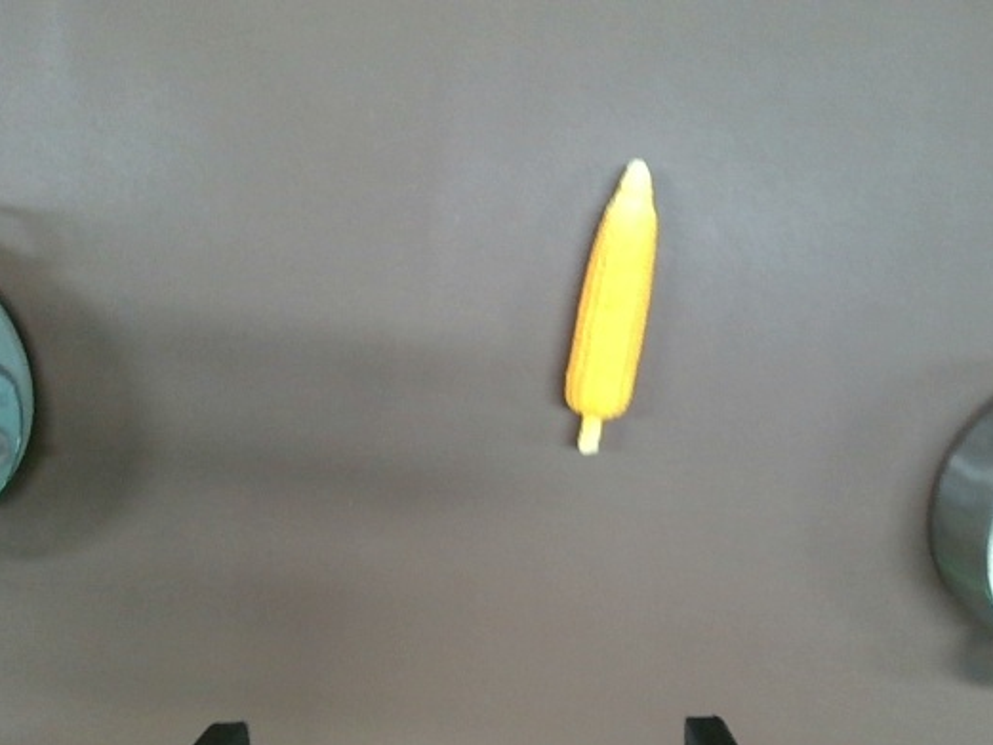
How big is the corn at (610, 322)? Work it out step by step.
Physical size ~ 21.2 cm
Endpoints: (586, 454), (640, 160)
Apparent size = sqrt((640 - 586)**2 + (454 - 160)**2) = 299 px
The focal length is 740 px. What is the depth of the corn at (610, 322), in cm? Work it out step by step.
Depth = focal length * physical size / apparent size = 740 * 21.2 / 299 = 52.5 cm
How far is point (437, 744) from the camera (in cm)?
66.0
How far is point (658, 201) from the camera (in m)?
0.532
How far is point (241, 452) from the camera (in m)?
0.595
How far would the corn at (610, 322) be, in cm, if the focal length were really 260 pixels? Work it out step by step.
Depth = focal length * physical size / apparent size = 260 * 21.2 / 299 = 18.4 cm
